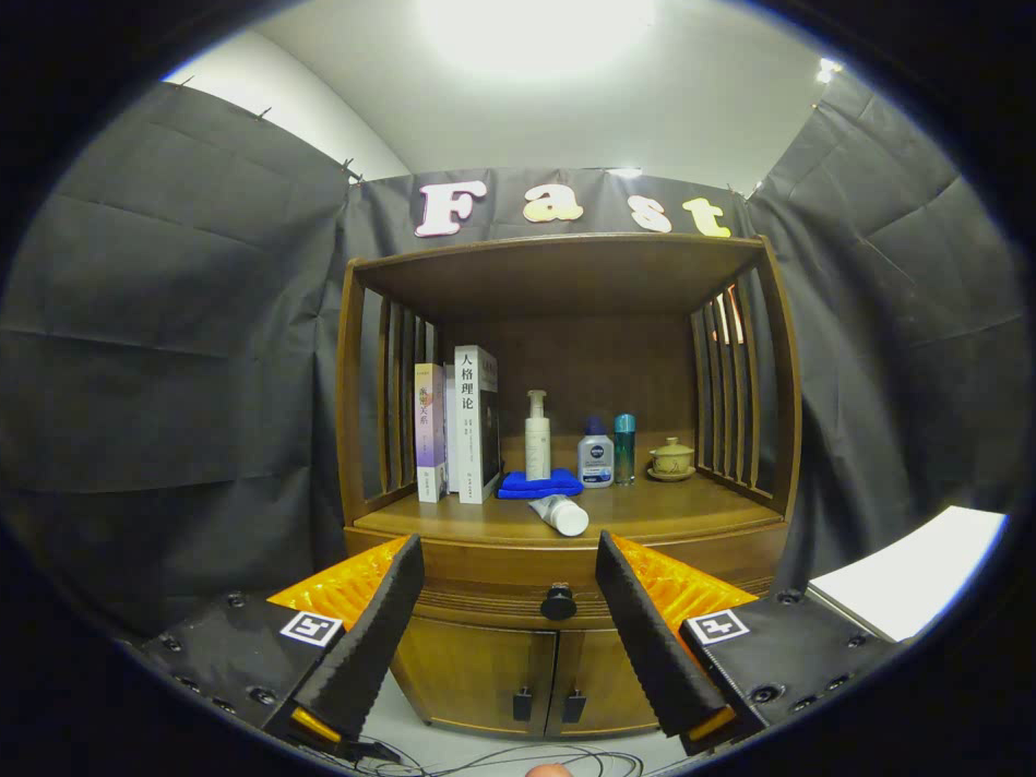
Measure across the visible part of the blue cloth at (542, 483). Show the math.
Real size ~ 12.5 cm
Endpoints: (499, 487), (579, 481)
Size in pixels = sqrt((579 - 499)**2 + (487 - 481)**2) = 80 px
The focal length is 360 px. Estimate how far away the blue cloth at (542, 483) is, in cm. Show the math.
Distance from the camera = focal length * real size / size in pixels = 360 * 12.5 / 80 = 56.2 cm
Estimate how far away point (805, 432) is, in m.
0.888
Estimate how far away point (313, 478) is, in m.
0.847
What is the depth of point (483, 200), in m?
1.208
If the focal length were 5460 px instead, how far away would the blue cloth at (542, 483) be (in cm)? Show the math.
Distance from the camera = focal length * real size / size in pixels = 5460 * 12.5 / 80 = 853.1 cm
